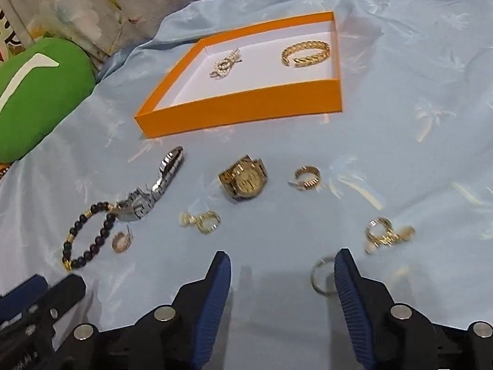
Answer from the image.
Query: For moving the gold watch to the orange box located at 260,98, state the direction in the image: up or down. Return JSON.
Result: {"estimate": "up"}
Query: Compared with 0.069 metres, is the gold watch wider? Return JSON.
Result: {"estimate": false}
